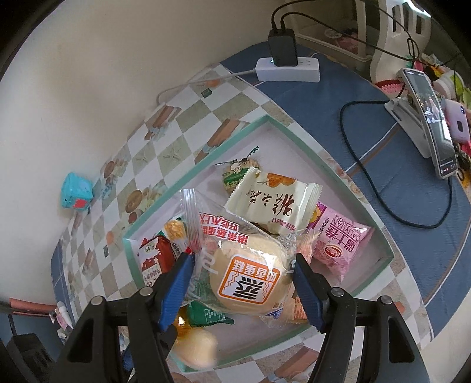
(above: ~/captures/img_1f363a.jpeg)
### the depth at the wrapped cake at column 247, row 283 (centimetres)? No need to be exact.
9

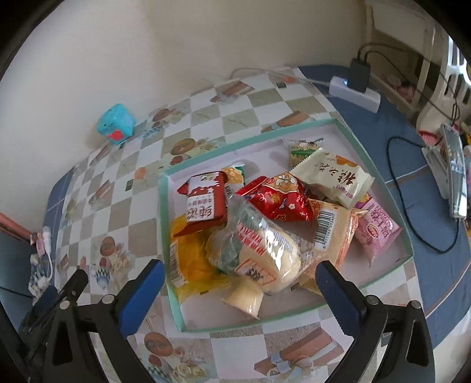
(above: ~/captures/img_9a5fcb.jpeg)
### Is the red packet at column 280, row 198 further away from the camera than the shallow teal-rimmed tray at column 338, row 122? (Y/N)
N.

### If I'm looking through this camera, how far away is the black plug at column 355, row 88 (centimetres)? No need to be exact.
25

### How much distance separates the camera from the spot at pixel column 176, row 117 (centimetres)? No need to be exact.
37

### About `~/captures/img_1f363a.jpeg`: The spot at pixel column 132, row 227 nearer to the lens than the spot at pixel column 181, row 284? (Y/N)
N.

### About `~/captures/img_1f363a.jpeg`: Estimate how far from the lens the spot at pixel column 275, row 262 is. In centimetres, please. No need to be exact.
10

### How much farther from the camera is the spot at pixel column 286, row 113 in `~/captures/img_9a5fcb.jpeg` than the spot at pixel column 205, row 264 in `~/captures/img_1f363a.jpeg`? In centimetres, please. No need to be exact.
20

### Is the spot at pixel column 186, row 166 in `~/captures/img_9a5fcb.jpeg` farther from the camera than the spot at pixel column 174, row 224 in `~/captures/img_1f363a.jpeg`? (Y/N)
Y.

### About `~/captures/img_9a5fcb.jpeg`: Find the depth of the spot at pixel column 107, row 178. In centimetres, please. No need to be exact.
35

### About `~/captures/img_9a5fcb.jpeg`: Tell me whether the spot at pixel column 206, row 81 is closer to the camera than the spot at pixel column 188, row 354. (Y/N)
N.

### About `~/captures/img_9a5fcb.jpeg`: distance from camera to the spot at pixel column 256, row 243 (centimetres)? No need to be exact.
13

